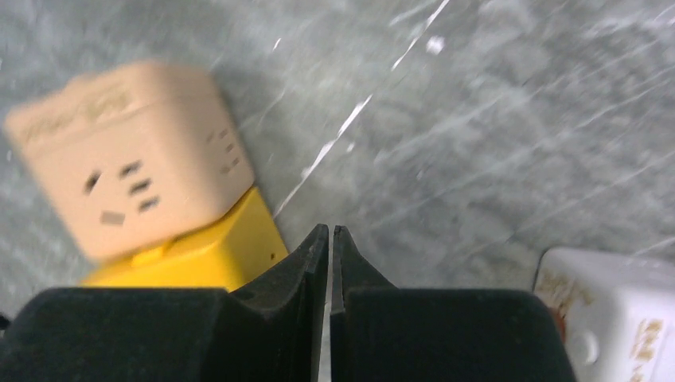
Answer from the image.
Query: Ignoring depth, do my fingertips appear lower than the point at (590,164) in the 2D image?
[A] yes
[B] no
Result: A
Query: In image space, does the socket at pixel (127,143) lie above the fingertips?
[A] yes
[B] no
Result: A
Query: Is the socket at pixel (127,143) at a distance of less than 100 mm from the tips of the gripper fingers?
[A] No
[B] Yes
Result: B
